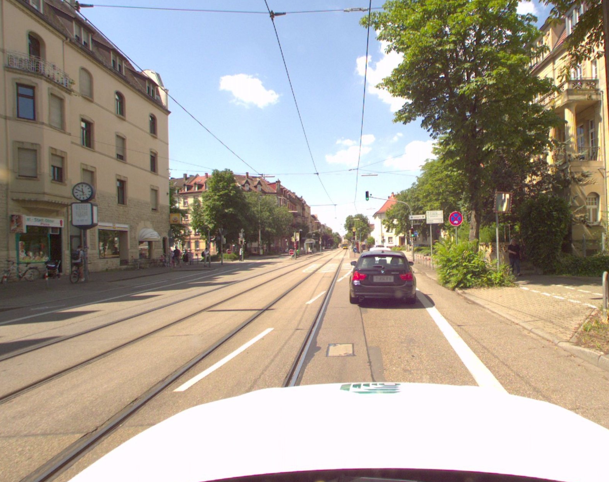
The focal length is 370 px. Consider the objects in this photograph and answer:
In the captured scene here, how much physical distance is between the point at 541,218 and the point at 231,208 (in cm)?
4739

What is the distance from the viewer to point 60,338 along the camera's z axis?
7.73 m

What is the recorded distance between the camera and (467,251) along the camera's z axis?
12920 mm

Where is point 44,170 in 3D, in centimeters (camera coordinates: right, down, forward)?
(-1396, -383, 2327)

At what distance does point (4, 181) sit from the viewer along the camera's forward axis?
22.3 metres

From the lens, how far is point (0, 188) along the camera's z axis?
22.1 meters

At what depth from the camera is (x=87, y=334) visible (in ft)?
25.7

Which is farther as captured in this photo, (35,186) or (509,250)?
(35,186)

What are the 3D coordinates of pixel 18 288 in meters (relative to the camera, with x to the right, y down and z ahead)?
(-12.56, 2.14, 19.21)

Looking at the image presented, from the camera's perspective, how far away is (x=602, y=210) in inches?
704

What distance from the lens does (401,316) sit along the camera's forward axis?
7972 millimetres

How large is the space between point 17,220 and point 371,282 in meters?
21.2

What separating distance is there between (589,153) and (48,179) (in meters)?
31.0

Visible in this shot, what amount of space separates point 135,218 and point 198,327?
95.1 feet

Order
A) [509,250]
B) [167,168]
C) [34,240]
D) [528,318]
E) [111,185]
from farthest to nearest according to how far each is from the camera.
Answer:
1. [167,168]
2. [111,185]
3. [34,240]
4. [509,250]
5. [528,318]

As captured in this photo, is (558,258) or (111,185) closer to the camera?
(558,258)

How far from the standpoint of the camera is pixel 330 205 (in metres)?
37.8

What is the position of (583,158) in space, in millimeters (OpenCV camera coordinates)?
(16726, -4883, 19840)

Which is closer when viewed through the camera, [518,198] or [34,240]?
[518,198]

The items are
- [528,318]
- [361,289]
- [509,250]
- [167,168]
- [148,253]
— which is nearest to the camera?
[528,318]

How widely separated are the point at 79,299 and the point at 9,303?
197cm

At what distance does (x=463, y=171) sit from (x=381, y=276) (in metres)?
6.40

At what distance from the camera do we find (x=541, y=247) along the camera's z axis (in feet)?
45.7
